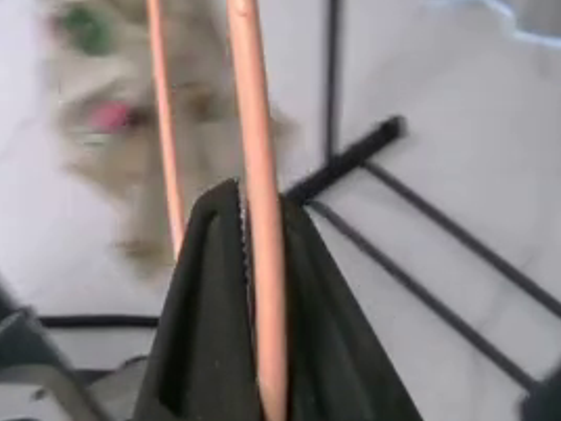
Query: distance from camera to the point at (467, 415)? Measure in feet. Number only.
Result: 3.5
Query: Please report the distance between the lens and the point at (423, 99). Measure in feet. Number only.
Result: 4.9
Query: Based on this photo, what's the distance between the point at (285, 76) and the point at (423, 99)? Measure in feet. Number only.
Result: 1.0
